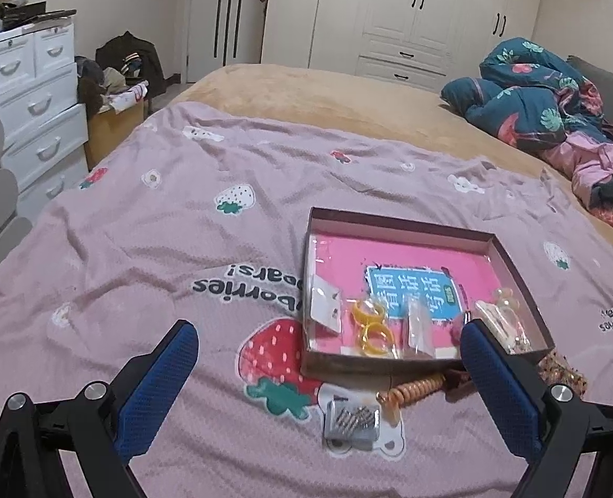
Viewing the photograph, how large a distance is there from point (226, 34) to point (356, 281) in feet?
10.570

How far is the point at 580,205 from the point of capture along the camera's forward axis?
754 millimetres

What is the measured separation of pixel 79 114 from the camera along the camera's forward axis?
1093 mm

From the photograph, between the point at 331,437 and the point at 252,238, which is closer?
the point at 331,437

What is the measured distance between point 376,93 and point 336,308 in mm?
1226

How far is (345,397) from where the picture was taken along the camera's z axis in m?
0.273

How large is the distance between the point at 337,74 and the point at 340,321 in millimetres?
1524

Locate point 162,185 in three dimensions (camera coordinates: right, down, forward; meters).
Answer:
(-0.227, -0.097, 0.467)

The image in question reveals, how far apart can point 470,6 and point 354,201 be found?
2716mm

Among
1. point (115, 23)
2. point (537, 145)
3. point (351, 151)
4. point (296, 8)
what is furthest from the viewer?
point (296, 8)

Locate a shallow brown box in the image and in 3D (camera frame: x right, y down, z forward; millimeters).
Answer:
(412, 230), at (156, -27, 459)

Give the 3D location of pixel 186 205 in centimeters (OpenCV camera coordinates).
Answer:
(-17.4, -6.1, 44.3)

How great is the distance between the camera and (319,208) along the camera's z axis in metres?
0.440

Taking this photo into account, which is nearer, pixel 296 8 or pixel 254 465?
pixel 254 465

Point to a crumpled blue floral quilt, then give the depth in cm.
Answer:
(543, 106), 93.9 cm

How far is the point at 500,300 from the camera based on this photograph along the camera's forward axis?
0.361 metres

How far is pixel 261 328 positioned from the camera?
0.324 meters

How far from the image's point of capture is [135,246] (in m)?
0.366

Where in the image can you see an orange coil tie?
(412, 390)

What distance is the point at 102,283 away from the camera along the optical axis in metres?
0.316
